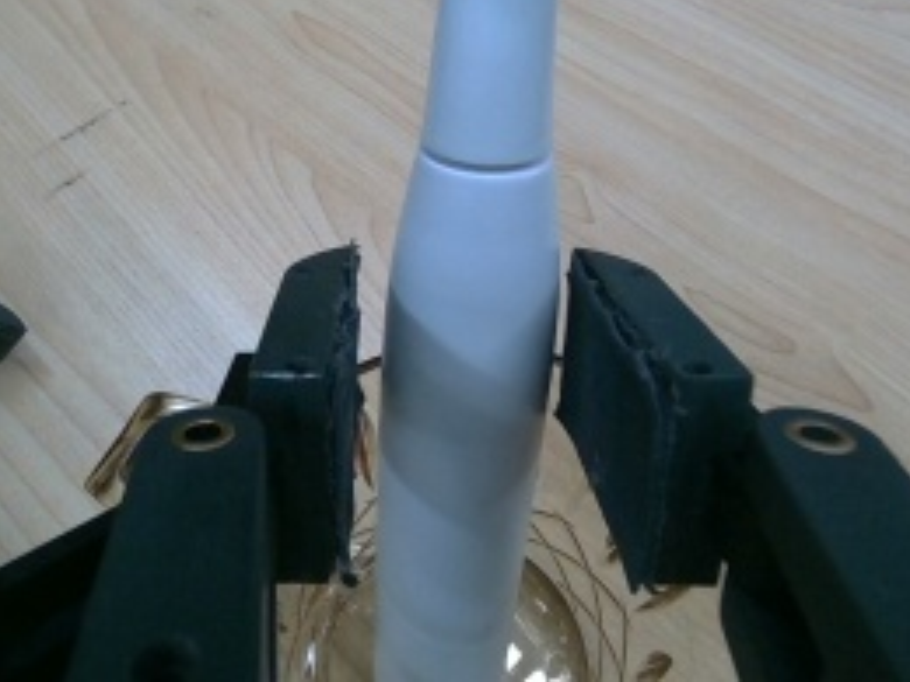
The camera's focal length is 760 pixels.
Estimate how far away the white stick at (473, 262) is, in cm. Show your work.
Actual size: about 1.9 cm
Opposite edges: (396, 254), (559, 271)
Size in pixels = sqrt((559 - 396)^2 + (271 - 254)^2) = 164 px
Distance from the camera = focal length * actual size / size in pixels = 760 * 1.9 / 164 = 8.8 cm
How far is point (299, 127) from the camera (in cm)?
28.4
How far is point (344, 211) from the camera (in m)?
0.262
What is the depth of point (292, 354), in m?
0.076
